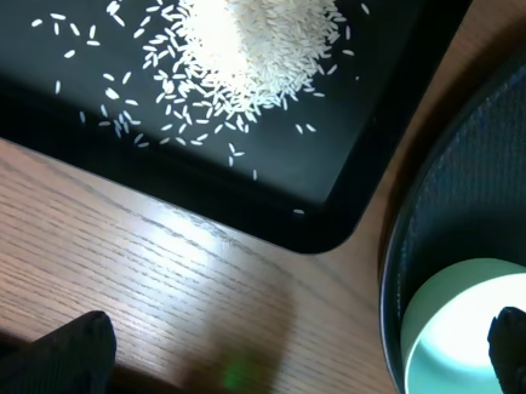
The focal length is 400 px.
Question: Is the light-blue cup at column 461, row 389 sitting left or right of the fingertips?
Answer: right

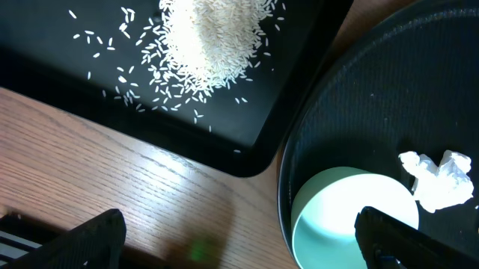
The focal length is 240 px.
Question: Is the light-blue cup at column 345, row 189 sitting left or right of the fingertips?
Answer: right

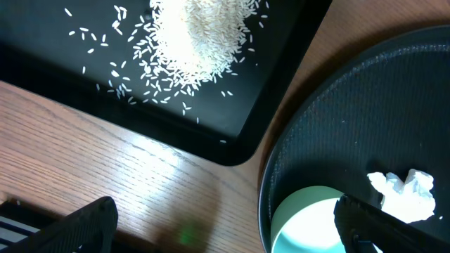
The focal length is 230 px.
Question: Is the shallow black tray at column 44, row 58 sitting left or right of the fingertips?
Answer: left

